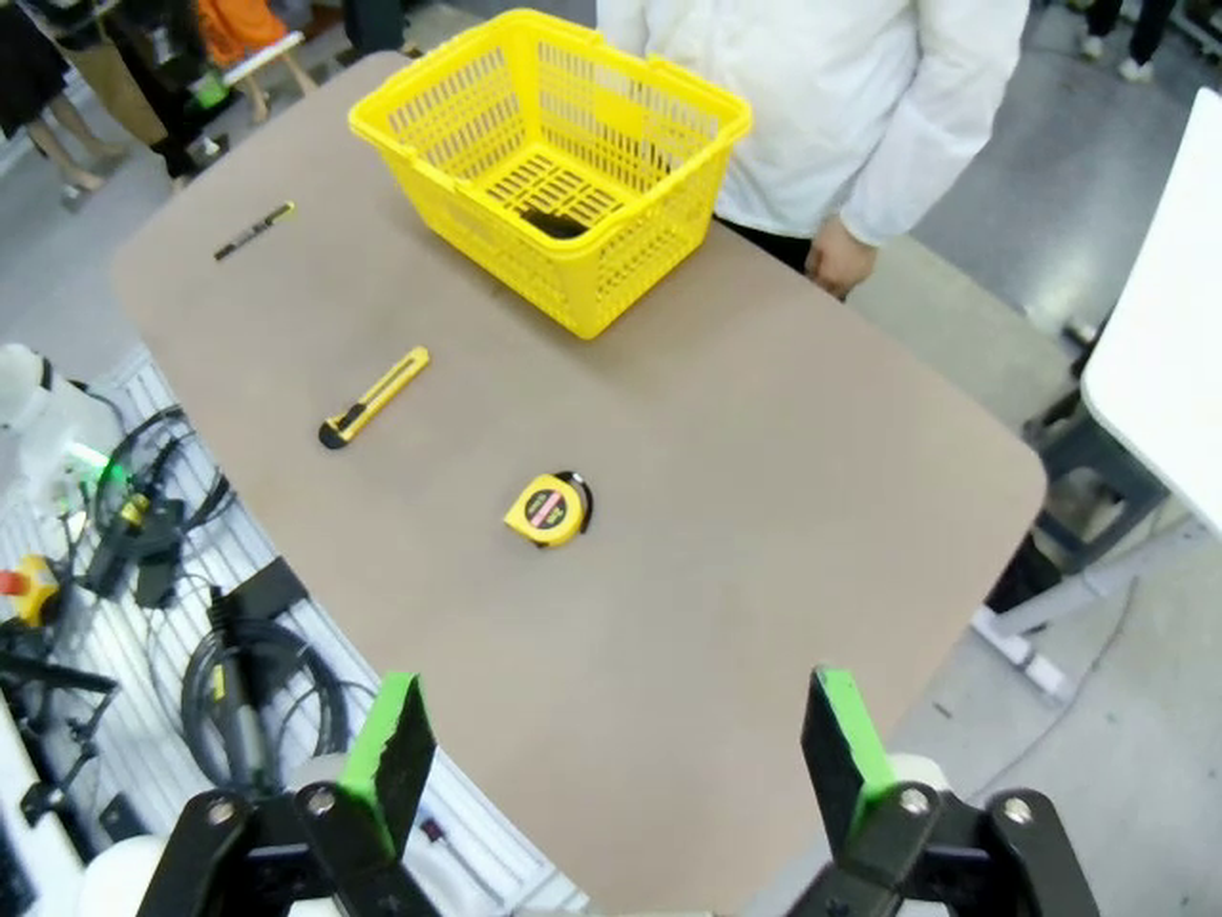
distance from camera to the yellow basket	79 cm
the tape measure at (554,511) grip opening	7 cm
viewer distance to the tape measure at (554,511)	61 cm
